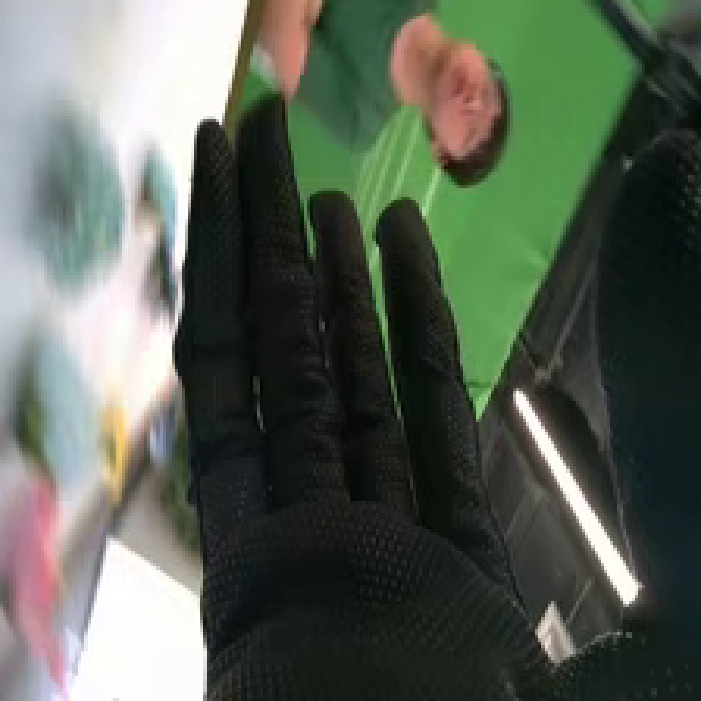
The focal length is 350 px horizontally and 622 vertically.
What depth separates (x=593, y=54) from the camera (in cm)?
129.8

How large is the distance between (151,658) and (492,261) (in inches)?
120.95

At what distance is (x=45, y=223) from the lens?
16.7 cm

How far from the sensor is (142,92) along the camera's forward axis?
21.4 centimetres

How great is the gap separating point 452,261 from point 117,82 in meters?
1.419

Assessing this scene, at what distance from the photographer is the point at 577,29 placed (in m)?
1.270

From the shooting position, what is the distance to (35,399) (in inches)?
7.68

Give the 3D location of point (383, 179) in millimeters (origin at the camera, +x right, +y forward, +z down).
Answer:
(118, 1421, -381)

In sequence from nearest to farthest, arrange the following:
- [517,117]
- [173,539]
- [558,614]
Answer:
[517,117] → [558,614] → [173,539]

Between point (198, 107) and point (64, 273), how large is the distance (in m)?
0.147

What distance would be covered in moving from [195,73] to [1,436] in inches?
7.33

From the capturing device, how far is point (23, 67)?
135 millimetres

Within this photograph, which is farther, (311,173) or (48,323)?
(311,173)

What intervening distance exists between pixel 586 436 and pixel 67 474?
2945 millimetres

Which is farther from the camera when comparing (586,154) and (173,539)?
(173,539)

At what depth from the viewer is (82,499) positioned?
0.286m

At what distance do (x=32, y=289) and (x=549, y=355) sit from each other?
3.320 metres

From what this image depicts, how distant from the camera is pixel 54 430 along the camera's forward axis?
8.70 inches

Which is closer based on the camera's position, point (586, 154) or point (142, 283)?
point (142, 283)

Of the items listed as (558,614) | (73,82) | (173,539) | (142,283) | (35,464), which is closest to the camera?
(73,82)

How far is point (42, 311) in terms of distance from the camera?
7.13 inches

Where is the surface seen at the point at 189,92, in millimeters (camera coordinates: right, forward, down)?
(-129, 276, -113)

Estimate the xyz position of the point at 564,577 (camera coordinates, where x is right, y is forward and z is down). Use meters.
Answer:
(1.412, 2.347, 0.863)
